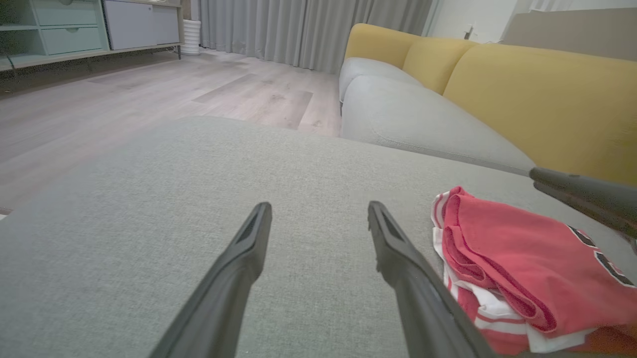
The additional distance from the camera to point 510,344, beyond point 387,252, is 10.5 cm.
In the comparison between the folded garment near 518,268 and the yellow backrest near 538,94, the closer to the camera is the folded garment.
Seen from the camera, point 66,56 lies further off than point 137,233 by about 120.1 cm.
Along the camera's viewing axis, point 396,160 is 43.7 cm out.
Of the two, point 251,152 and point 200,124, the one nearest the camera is point 251,152.
